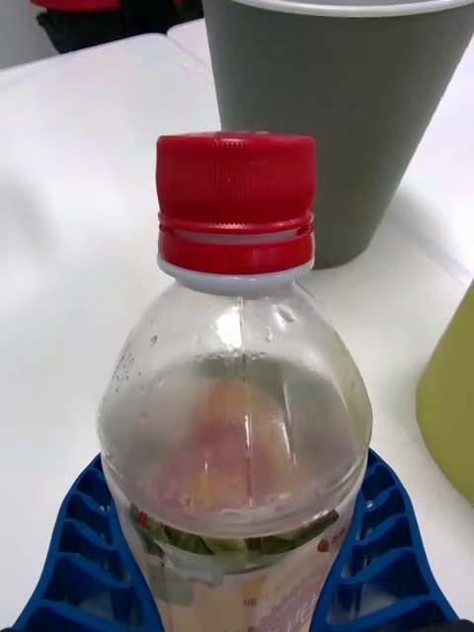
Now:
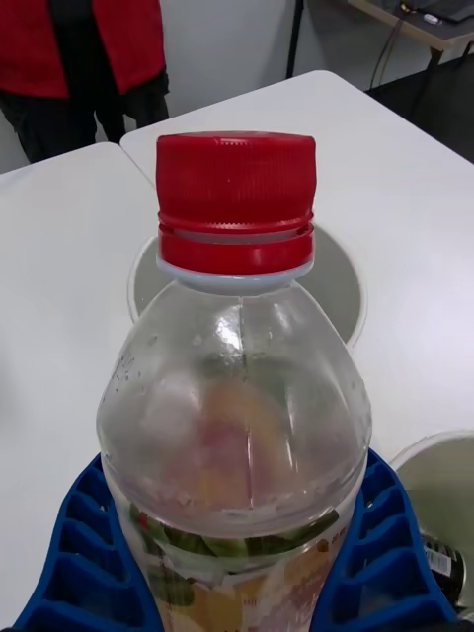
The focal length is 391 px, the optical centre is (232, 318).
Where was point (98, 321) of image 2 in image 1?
[143, 167]
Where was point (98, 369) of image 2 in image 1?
[143, 206]
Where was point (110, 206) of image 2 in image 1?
[157, 80]
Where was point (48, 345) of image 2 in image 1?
[89, 186]
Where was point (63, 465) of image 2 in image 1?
[101, 286]
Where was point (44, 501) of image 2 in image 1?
[78, 317]
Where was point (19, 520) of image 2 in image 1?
[48, 333]
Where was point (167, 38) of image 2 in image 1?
out of view
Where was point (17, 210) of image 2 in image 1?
[60, 85]
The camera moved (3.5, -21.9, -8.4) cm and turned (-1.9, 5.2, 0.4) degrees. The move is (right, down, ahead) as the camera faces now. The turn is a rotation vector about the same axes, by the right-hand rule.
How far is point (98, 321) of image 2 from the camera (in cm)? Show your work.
Same point in image 1: (143, 167)
Lens distortion: small
Corrected for the turn = (143, 167) rotated by (1.9, -5.2, -0.4) degrees = (102, 149)
Parallax in y = 149 - 321 = -172 px
Pixels from centre = 149 - 318 = -169 px
Depth = (focal length × move down - pixels from centre × move ahead) / parallax = (391 × (-21.9) - (-169) × (-8.4)) / (-172) = (-8562.9 - 1419.6) / (-172) = -9982.5 / (-172) = 58.0 cm
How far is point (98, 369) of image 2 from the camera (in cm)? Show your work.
Same point in image 1: (143, 206)
Lens distortion: small
Corrected for the turn = (143, 206) rotated by (1.9, -5.2, -0.4) degrees = (103, 190)
Parallax in y = 190 - 369 = -179 px
Pixels from centre = 190 - 318 = -128 px
Depth = (focal length × move down - pixels from centre × move ahead) / parallax = (391 × (-21.9) - (-128) × (-8.4)) / (-179) = (-8562.9 - 1075.2) / (-179) = -9638.1 / (-179) = 53.8 cm
